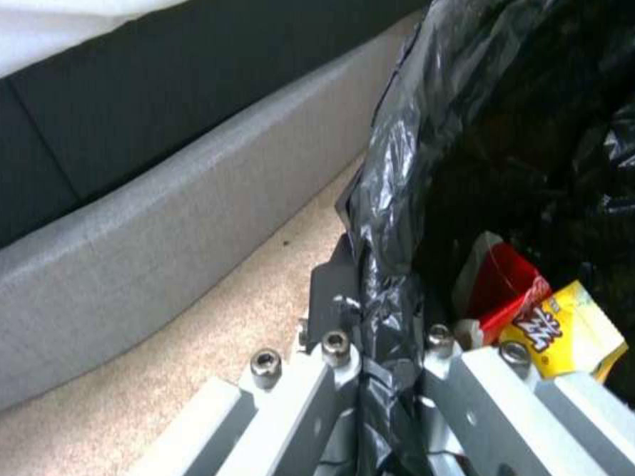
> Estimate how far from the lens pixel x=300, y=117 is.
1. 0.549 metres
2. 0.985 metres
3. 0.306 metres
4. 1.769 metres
1
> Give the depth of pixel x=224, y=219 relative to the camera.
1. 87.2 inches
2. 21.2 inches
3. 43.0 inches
2
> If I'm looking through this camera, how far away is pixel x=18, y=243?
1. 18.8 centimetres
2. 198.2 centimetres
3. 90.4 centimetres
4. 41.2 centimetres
4
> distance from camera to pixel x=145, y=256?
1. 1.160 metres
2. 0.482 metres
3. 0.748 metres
2
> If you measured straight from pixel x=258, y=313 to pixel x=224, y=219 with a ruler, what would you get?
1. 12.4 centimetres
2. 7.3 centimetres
1
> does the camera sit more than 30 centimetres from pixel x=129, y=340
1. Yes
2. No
1
